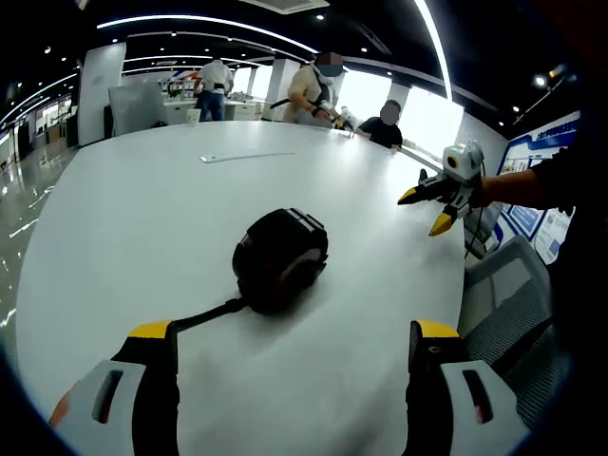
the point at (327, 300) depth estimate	21.1 cm
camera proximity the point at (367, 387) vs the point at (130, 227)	The point at (367, 387)
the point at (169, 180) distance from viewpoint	33.5 cm
